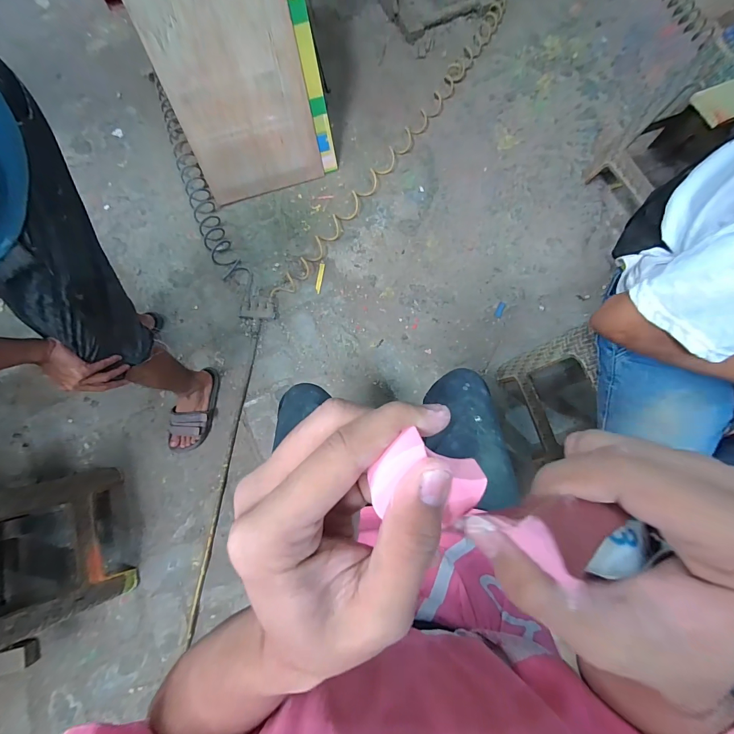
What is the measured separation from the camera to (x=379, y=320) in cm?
121.1

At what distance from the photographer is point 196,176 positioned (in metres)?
1.294

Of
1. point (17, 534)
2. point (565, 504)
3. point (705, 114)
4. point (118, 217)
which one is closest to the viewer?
point (565, 504)

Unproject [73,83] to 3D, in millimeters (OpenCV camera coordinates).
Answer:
(-1213, -1173, 1419)

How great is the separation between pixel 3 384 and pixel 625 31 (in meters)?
2.747

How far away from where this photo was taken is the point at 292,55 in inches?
41.16

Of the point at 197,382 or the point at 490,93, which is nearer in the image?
the point at 197,382

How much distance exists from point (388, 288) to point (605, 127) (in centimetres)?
109.6

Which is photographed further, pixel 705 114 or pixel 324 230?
pixel 324 230

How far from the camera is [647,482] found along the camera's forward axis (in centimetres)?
10.7

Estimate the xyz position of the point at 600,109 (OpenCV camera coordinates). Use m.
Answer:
(0.936, -1.034, 1.378)

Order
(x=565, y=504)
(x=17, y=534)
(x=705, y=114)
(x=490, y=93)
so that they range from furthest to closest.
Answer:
(x=490, y=93)
(x=17, y=534)
(x=705, y=114)
(x=565, y=504)

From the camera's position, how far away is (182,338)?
3.816 ft

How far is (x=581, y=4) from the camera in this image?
1.489 m

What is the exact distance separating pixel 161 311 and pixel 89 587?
817mm

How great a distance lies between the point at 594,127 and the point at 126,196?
1839mm

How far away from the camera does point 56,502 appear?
863 millimetres

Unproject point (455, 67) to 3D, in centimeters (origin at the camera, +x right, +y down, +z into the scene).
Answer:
(35.9, -121.3, 139.3)

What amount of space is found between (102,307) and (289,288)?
670 millimetres

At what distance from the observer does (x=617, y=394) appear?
1.910 ft

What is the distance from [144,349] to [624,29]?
2218 mm

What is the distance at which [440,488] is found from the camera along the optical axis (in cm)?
11.3

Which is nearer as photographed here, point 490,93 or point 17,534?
point 17,534
